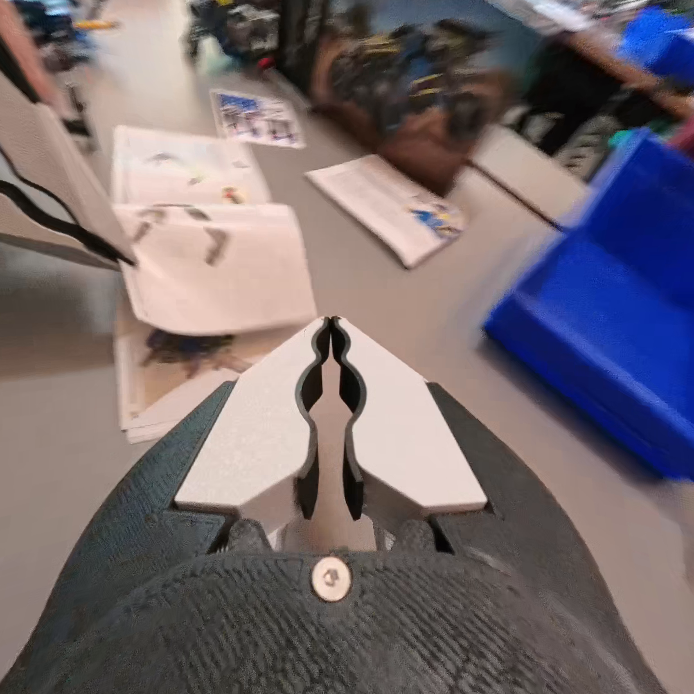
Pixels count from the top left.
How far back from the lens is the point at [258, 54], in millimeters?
It's roughly 376 millimeters from the lens.
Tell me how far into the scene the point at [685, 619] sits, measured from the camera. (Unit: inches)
It's about 8.4 inches away.
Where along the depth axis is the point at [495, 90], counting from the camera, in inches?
Somewhere near 11.2 inches.
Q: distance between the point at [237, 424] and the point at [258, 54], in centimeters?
They're about 46.8 centimeters apart.
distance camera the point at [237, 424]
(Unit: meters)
The camera is 0.079 meters from the point at [237, 424].
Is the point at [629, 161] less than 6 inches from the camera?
No
